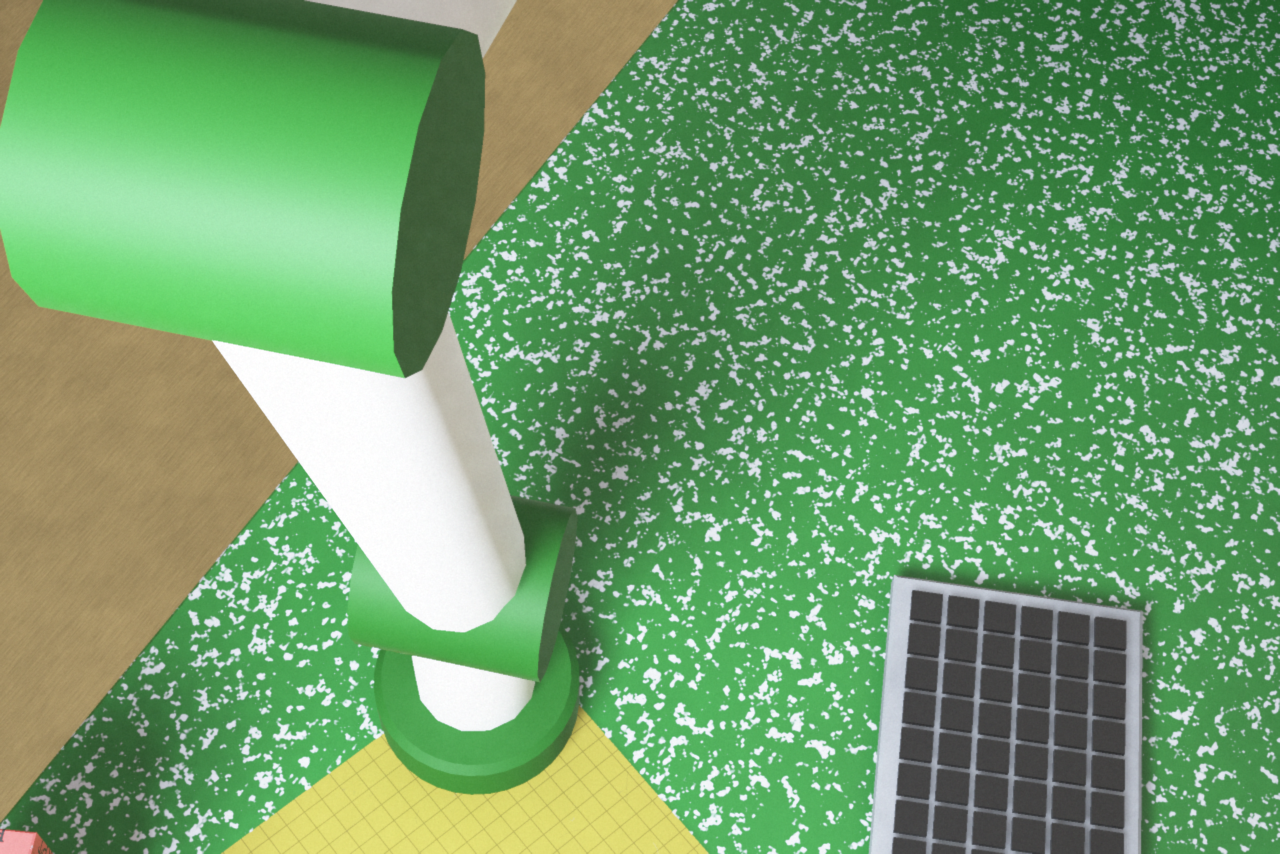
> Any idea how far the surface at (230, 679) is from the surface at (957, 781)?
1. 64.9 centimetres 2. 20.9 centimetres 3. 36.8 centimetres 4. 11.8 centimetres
3
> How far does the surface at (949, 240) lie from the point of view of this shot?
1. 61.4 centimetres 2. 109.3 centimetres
2
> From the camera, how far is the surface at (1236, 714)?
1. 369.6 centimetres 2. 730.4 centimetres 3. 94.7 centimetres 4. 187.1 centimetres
3
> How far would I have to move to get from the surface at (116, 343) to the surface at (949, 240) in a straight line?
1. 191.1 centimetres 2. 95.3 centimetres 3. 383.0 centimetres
2
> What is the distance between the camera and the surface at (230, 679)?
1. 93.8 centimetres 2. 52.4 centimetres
1
